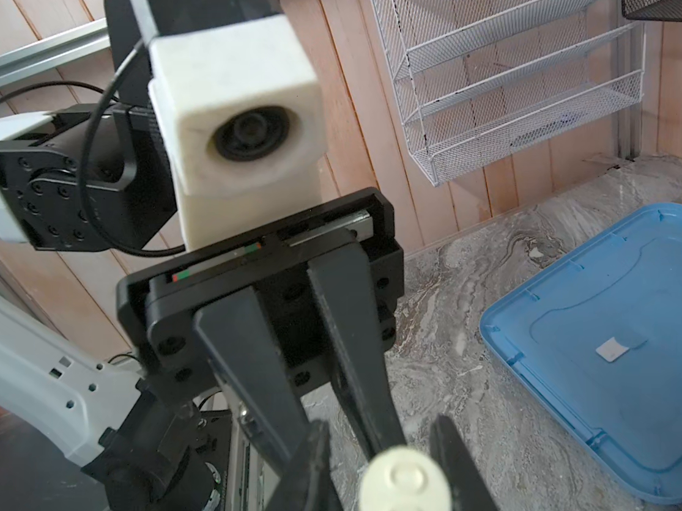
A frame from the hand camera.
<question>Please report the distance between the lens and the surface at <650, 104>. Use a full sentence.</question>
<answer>Looking through the camera, the surface at <650, 104> is about 62 cm away.</answer>
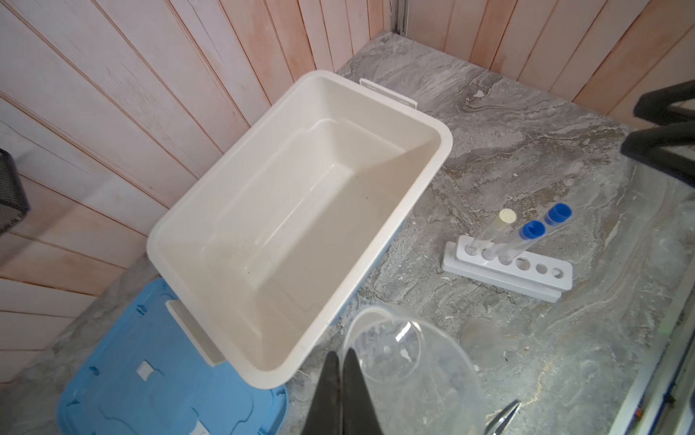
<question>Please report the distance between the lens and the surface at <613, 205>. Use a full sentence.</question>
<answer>Looking through the camera, the surface at <613, 205> is about 39 cm away.</answer>
